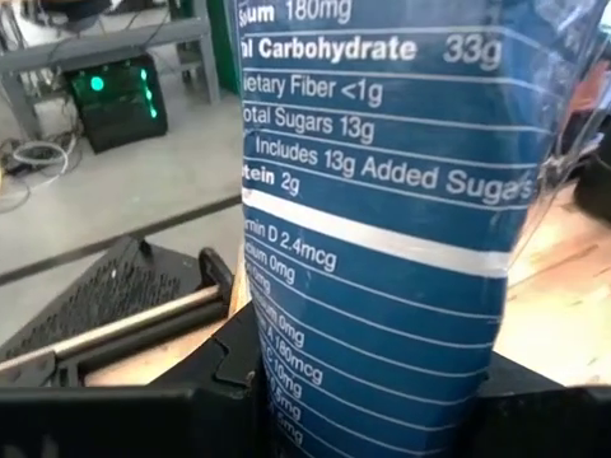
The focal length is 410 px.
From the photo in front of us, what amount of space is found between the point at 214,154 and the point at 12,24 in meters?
1.471

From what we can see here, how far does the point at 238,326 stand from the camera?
7.8cm

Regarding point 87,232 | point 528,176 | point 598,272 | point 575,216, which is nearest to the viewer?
point 528,176

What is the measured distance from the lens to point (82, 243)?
1.876 m

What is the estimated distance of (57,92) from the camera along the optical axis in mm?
2438

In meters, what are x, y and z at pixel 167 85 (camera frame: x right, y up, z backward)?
(-1.149, 1.188, -3.368)

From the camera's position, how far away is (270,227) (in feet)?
0.216

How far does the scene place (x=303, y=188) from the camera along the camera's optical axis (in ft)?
0.200

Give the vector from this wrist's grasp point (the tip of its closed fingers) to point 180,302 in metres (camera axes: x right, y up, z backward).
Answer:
(-0.130, -0.053, -0.295)

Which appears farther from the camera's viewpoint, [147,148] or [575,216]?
[147,148]

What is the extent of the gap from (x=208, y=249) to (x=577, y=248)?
1.352 feet

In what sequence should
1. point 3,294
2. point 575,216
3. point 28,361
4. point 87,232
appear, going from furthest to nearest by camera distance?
point 87,232 > point 3,294 > point 575,216 > point 28,361

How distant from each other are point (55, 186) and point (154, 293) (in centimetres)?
189.2

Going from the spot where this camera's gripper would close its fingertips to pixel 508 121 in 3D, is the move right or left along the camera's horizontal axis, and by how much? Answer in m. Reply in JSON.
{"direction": "right", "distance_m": 0.019}

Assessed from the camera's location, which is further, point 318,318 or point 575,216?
point 575,216

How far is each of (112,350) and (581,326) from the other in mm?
438

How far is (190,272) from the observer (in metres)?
0.823

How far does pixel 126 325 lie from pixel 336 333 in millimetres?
379

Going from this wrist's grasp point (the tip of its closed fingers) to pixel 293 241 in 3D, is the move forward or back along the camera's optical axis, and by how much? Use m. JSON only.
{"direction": "back", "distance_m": 0.046}

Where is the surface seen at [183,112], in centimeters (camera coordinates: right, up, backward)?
(-89.2, 85.1, -297.6)

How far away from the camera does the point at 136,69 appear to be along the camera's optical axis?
2.437 meters

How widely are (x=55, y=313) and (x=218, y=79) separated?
2.629 metres

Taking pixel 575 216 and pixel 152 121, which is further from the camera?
pixel 152 121

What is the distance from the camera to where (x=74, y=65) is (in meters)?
2.257

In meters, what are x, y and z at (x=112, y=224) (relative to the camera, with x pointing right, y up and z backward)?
(-0.951, 0.022, -1.981)

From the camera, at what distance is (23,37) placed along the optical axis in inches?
100.95

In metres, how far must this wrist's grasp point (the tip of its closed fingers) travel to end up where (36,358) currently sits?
0.352
